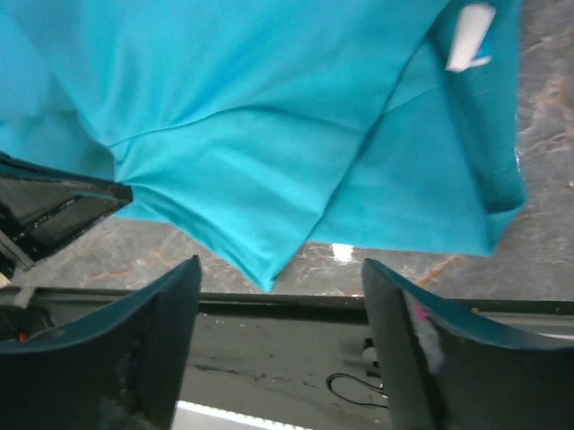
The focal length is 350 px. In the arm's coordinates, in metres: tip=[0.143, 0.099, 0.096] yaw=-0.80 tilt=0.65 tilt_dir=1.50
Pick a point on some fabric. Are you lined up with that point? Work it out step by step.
Fabric: pixel (265, 125)
Going straight down, the gripper lands at: (334, 211)
Gap right in the image ≈ -0.042 m
Gap up in the image ≈ 0.047 m
Image right, in the arm's axes = (cos(yaw), sin(yaw)) = (cos(-0.80), sin(-0.80)) = (0.697, -0.717)
Image up, in the arm's axes = (-sin(yaw), cos(yaw)) = (0.717, 0.697)
Move = gap right × image right + gap up × image up = -0.042 × (0.697, -0.717) + 0.047 × (0.717, 0.697) = (0.004, 0.063) m
Target = tip + move = (0.143, 0.099) + (0.004, 0.063) = (0.147, 0.162) m
Distance to move = √(0.004² + 0.063²) = 0.063 m
Lined up (within 0.02 m)? 0.063 ≥ 0.02, so no
